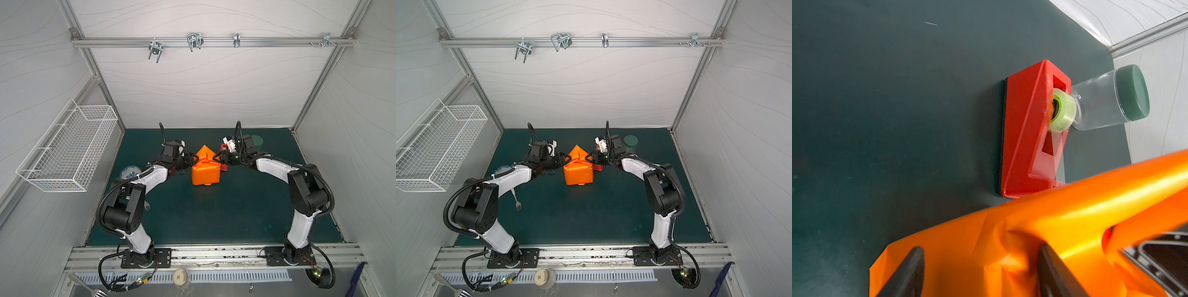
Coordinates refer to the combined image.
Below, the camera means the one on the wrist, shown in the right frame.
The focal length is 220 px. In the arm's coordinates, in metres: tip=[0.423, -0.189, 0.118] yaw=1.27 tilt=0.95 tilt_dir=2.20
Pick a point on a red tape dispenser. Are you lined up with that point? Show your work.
Red tape dispenser: pixel (1028, 131)
Spot straight below the gripper: (978, 262)
Offset right in the picture ≈ 0.129 m
Offset up in the picture ≈ 0.092 m
Picture right, in the arm's axes = (cos(yaw), sin(yaw)) = (cos(1.27), sin(1.27)) = (0.296, 0.955)
Picture up, in the arm's axes = (-sin(yaw), cos(yaw)) = (-0.955, 0.296)
Move = offset right × picture right + offset up × picture up = 0.129 × (0.296, 0.955) + 0.092 × (-0.955, 0.296) = (-0.050, 0.150) m
Goal = tip + move = (0.423, -0.189) + (-0.050, 0.150) = (0.373, -0.039) m
Distance to move = √((-0.050)² + 0.150²) = 0.158 m
Lined up (within 0.02 m)? 0.158 ≥ 0.02, so no
